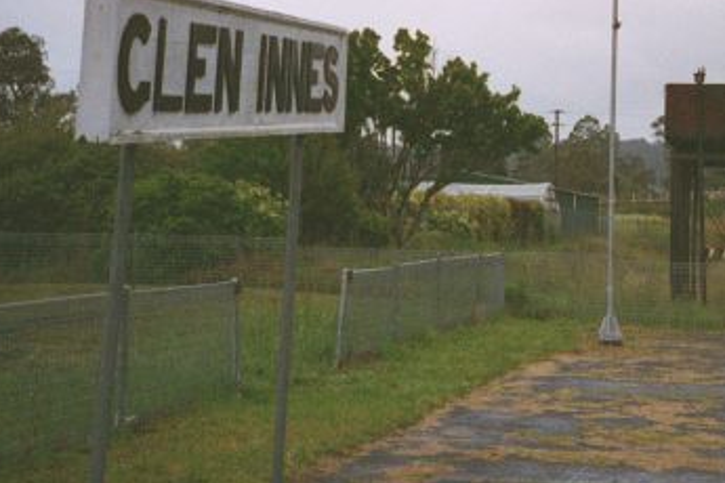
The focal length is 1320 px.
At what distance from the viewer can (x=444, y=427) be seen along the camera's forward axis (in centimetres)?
1416

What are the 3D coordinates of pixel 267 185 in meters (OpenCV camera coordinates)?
(-2.57, -1.55, 36.98)

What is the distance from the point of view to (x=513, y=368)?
19665 millimetres

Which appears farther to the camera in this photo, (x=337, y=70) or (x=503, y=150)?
(x=503, y=150)

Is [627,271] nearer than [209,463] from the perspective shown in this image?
No

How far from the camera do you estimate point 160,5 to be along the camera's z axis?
6217mm

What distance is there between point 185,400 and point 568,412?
4335 millimetres

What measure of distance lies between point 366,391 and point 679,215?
20.0 m

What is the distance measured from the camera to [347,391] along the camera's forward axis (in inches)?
631

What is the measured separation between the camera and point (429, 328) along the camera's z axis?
74.6ft

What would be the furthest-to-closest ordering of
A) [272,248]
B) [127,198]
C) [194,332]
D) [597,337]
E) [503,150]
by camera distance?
[503,150] → [272,248] → [597,337] → [194,332] → [127,198]

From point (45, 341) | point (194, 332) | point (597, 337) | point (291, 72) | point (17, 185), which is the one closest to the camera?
point (291, 72)

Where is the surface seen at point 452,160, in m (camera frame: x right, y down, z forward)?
(2.96, -2.66, 43.19)

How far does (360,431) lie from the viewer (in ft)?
43.8

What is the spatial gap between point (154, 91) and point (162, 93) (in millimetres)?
91

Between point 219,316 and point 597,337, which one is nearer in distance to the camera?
point 219,316

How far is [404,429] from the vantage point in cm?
1399

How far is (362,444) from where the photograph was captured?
13.0 meters

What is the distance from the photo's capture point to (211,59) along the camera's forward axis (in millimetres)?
6707

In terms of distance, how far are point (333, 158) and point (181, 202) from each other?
5.19m

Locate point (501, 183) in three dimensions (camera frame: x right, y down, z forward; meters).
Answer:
(8.37, -3.49, 79.26)

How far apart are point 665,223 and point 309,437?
59405mm

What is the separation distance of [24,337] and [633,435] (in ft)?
20.3
